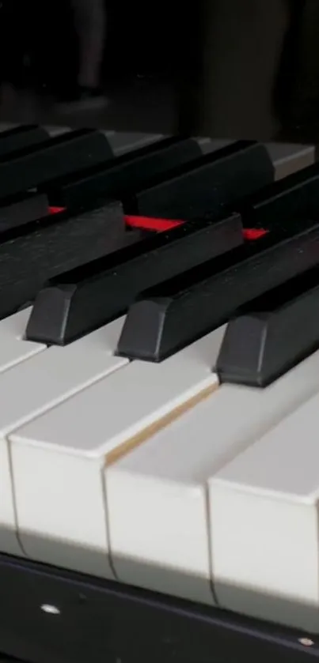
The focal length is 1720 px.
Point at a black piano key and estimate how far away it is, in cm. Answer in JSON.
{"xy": [124, 278], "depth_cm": 46.3}
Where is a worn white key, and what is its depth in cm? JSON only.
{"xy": [90, 447], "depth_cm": 38.0}
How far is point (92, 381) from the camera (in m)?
0.415
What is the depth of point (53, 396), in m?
0.408
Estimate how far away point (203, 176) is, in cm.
54.1
